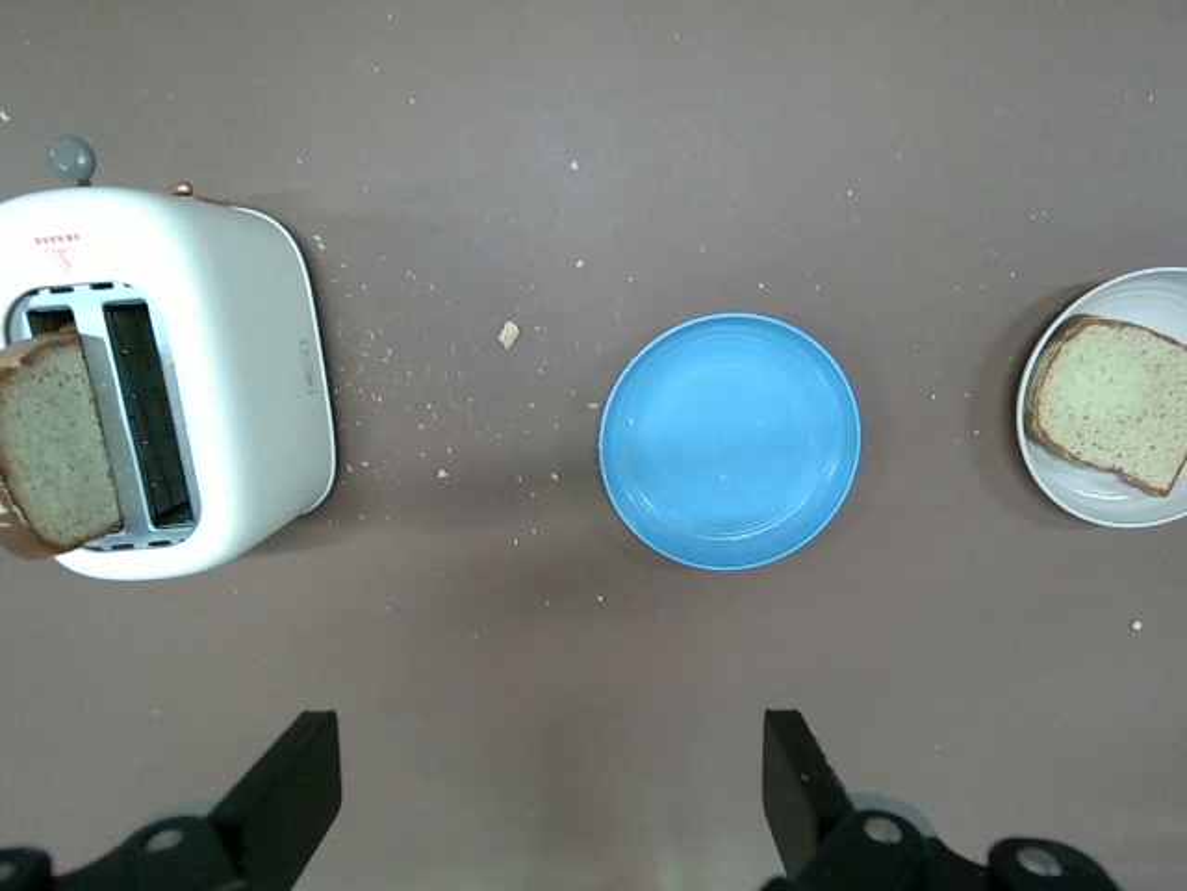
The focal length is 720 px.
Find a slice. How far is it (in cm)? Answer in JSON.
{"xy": [1106, 398], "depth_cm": 54.0}
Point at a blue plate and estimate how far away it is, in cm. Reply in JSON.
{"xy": [731, 426], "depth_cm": 56.0}
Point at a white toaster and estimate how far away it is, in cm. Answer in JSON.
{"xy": [188, 296], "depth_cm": 38.8}
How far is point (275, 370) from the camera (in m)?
0.46
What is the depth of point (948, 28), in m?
0.51
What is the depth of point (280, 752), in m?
0.13
